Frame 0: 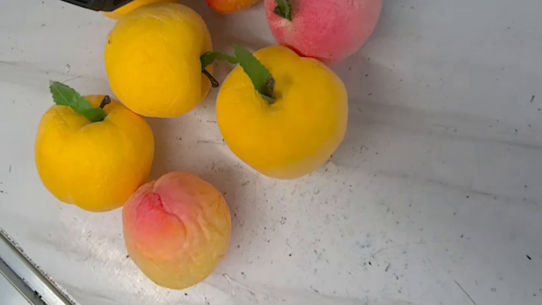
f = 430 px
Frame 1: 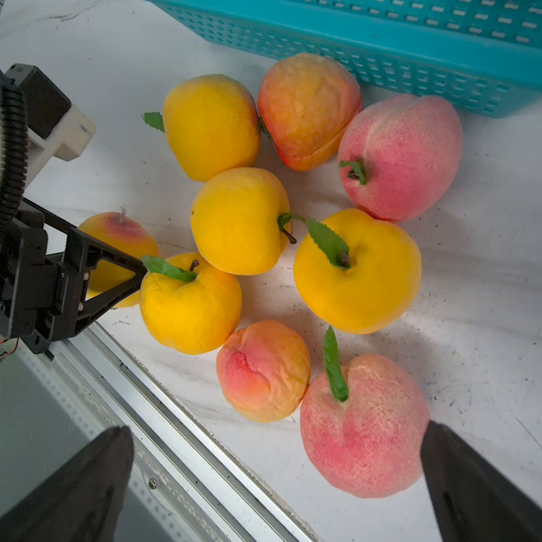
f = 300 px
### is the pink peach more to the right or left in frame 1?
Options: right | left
right

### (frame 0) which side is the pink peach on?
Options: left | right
left

